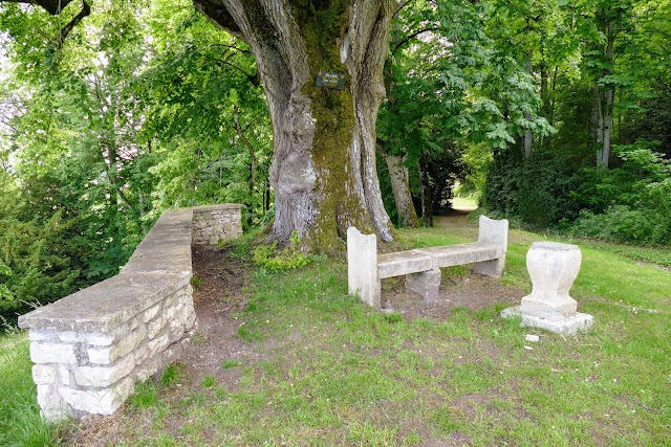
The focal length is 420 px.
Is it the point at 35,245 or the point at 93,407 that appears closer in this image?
the point at 93,407

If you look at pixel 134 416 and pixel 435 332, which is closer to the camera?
pixel 134 416

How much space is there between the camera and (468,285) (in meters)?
5.81

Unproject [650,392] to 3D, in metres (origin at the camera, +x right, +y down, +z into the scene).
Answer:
(2.49, 1.33, 3.29)

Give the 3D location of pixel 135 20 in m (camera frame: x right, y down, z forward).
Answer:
(-4.52, -4.60, 9.43)

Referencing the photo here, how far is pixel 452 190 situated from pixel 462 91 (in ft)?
46.0

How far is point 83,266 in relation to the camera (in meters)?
16.1

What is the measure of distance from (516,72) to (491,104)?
752 mm

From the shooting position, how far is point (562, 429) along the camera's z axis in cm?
280

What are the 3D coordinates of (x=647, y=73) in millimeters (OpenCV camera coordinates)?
(9298, -4469, 12430)

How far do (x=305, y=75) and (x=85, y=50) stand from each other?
727 centimetres

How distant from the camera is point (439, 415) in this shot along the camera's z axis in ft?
9.65

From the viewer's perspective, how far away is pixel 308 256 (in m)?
6.05

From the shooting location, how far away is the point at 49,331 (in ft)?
9.02

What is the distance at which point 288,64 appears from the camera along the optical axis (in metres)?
6.25

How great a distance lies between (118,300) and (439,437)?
8.07 ft

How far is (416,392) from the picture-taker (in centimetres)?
321

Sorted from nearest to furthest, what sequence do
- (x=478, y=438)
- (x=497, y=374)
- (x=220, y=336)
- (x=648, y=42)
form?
(x=478, y=438) → (x=497, y=374) → (x=220, y=336) → (x=648, y=42)

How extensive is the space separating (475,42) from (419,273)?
15.7 feet

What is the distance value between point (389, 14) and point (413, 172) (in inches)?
393

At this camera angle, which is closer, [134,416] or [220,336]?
[134,416]

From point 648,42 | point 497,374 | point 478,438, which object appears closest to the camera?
point 478,438

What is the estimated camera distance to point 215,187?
47.8ft
